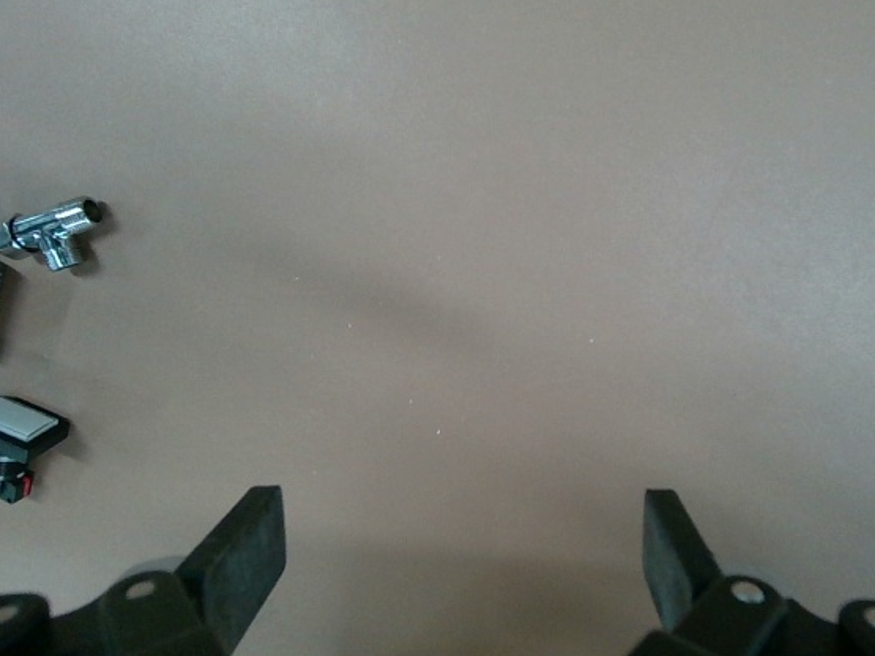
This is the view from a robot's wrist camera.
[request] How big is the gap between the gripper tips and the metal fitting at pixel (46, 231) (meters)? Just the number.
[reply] 0.334
